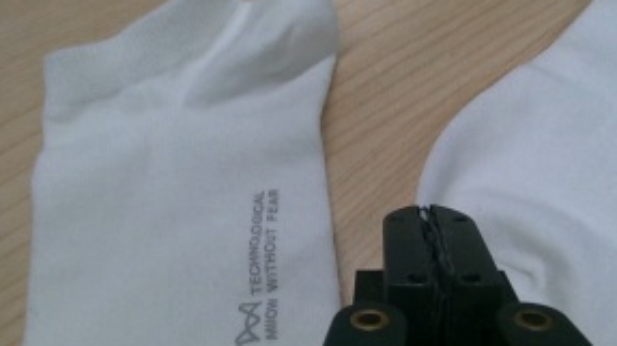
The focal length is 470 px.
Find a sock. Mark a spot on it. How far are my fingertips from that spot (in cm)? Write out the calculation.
Where the fingertips would meet: pixel (416, 250), depth ≈ 11.4 cm
Sock: pixel (183, 286), depth ≈ 12.0 cm
Forward = object depth − fingertip depth = 12.0 − 11.4 = 0.6 cm
Right of the fingertips ≈ -5.9 cm
Down from the fingertips ≈ 1.0 cm
Straight-line distance = √(forward² + right² + down²) = √(0.6² + (-5.9)² + 1.0²) = 6.0 cm
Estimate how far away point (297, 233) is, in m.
0.125
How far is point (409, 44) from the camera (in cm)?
15.6
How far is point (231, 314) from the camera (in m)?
0.116
